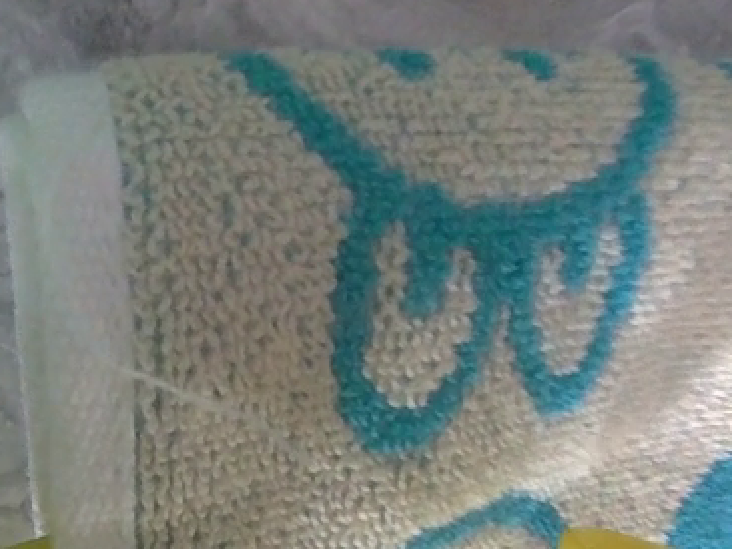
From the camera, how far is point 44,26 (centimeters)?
About 7.7 centimeters
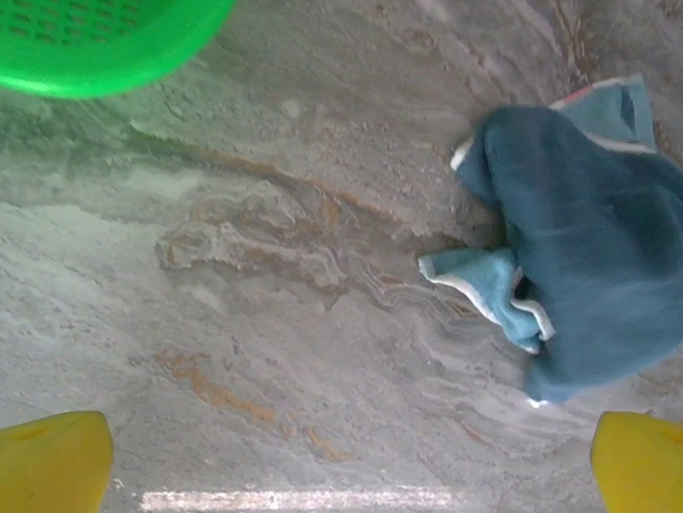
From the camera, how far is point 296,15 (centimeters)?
About 27.5 centimeters
